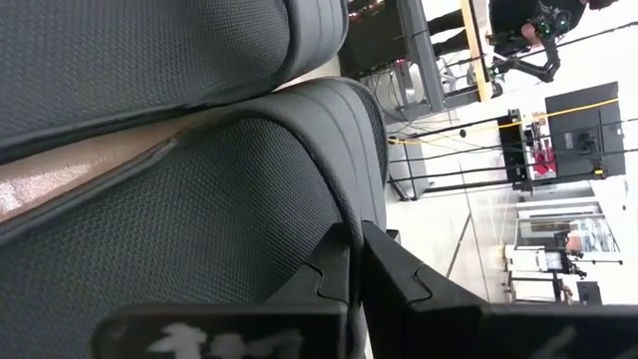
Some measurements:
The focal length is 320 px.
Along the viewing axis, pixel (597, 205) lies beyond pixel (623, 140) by 2.82 metres.
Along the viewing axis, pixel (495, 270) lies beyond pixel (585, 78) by 2.40 metres.
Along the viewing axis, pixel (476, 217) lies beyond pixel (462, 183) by 1.49 metres.
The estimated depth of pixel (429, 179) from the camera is 2.89 metres.
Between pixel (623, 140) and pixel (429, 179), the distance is 1.31 metres.
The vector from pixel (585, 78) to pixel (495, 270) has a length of 3.26 metres.
